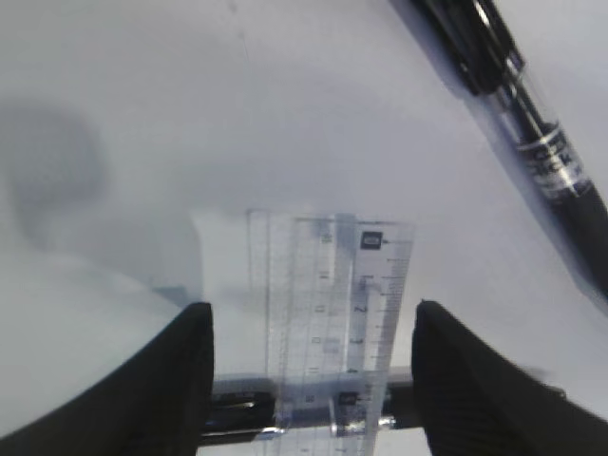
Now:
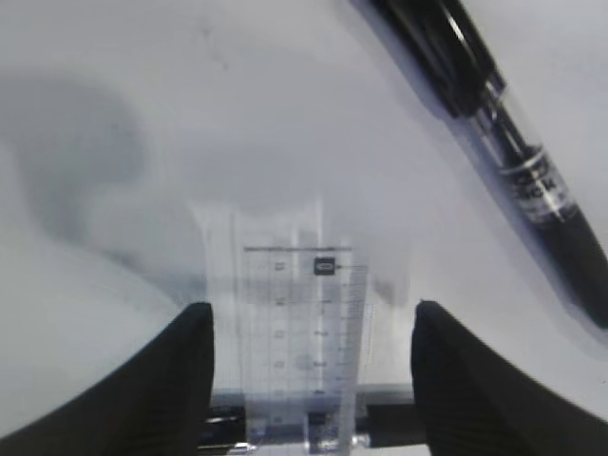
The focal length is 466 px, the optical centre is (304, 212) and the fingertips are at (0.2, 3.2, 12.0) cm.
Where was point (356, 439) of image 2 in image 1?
[382, 421]
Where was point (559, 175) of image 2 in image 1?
[574, 151]
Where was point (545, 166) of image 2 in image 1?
[562, 141]
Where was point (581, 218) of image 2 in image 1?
[595, 193]
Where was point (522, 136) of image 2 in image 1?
[539, 113]
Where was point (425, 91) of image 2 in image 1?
[445, 69]
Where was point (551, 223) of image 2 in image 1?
[566, 198]
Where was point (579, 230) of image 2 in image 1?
[593, 205]
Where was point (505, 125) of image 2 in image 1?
[524, 102]
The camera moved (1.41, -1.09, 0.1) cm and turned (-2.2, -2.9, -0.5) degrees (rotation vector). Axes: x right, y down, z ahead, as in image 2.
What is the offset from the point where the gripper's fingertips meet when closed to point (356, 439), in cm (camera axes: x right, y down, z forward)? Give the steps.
In image 1: (382, 421)
Lens distortion: small
With the camera's turn undone = (382, 421) rotated by (2.2, 2.9, 0.5) degrees = (403, 403)
Shift in x = 403 − 356 = 47 px
Pixels from centre = 403 − 304 = 99 px
Depth = (focal length × move right − pixels from centre × move ahead) ÷ shift = (466 × 1.41 − 99 × 0.1) ÷ 47 = (657.06 − 9.9) ÷ 47 = 647.16 ÷ 47 = 13.8 cm
Right of the camera = (x − centre x) × depth ÷ focal length = (356 − 304) × 13.8 ÷ 466 = 1.5 cm
Down from the camera = (y − centre y) × depth ÷ focal length = (439 − 212) × 13.8 ÷ 466 = 6.7 cm
From the fingertips = (right, down, depth) − fingertips = (1.5, 6.7, 13.8) − (0.2, 3.2, 12.0) = (1.3, 3.5, 1.8) cm
Would closing now pinch that exact spot? no
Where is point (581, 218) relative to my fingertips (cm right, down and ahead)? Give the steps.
In image 1: (595, 193)
Lens distortion: small
With the camera's turn undone = (595, 193) rotated by (2.2, 2.9, 0.5) degrees = (630, 177)
Shift in x = 630 − 581 = 49 px
Pixels from centre = 630 − 304 = 326 px
Depth = (focal length × move right − pixels from centre × move ahead) ÷ shift = (466 × 1.41 − 326 × 0.1) ÷ 49 = (657.06 − 32.6) ÷ 49 = 624.46 ÷ 49 = 12.7 cm
Right of the camera = (x − centre x) × depth ÷ focal length = (581 − 304) × 12.7 ÷ 466 = 7.5 cm
Down from the camera = (y − centre y) × depth ÷ focal length = (218 − 212) × 12.7 ÷ 466 = 0.2 cm
From the fingertips = (right, down, depth) − fingertips = (7.5, 0.2, 12.7) − (0.2, 3.2, 12.0) = (7.3, -3.0, 0.7) cm
Would closing now pinch that exact spot? no
